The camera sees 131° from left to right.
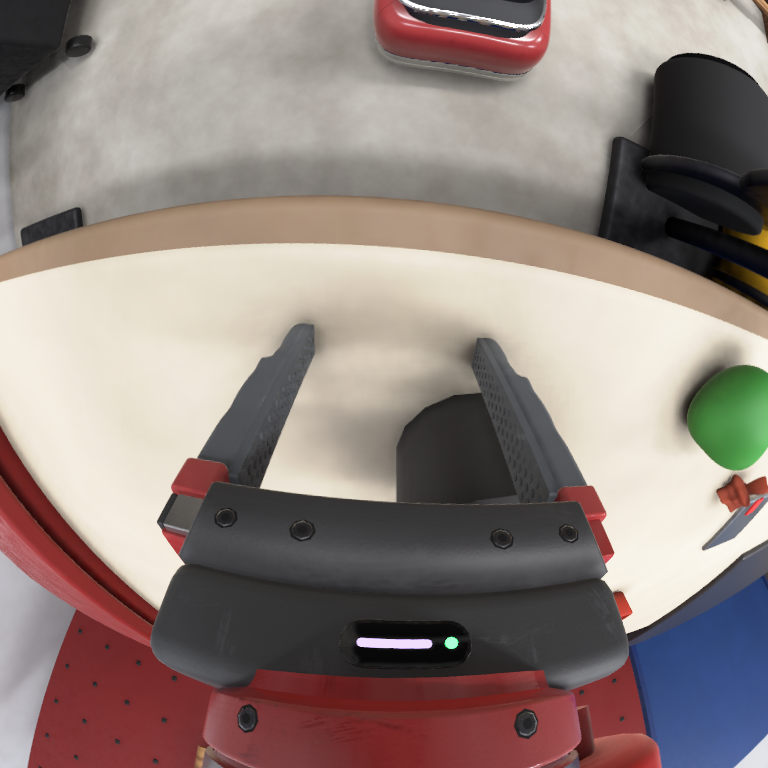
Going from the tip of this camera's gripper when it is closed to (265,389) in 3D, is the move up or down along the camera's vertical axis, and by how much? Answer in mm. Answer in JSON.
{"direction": "down", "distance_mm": 21}

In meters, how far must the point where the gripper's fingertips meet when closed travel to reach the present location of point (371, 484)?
0.108

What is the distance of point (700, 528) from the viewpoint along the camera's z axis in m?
0.302

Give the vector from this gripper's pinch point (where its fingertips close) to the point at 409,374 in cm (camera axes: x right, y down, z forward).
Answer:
(0.8, 1.5, 0.9)

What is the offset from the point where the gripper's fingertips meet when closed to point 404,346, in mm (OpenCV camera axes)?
(5, 1, 0)

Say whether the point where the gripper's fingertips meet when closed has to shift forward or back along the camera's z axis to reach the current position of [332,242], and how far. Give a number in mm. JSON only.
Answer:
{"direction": "back", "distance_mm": 25}

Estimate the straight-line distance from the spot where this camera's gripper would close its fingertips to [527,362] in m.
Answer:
0.072

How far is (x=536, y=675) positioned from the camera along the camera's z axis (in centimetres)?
3.1

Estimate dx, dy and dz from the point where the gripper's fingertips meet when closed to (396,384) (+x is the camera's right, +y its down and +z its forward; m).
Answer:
(0.001, 0.020, 0.013)

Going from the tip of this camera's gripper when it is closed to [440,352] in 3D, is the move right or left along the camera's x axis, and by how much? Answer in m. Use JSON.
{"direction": "right", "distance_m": 0.023}

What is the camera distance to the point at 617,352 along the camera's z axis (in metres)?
0.164

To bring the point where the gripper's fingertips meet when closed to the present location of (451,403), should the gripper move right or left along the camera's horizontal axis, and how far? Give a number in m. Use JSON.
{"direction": "right", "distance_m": 0.031}

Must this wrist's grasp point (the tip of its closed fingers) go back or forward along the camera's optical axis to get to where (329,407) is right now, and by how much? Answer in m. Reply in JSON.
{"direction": "forward", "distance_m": 0.023}

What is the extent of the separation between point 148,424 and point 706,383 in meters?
0.412

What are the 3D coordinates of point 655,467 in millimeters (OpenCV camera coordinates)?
(237, 73, 220)

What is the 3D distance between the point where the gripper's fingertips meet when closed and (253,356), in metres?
0.077

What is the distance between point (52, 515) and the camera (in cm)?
31.8

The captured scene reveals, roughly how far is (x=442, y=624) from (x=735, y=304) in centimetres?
27.4

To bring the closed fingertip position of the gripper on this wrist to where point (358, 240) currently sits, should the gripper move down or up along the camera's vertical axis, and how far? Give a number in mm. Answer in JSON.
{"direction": "up", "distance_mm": 45}

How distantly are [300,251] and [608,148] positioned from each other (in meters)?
1.200
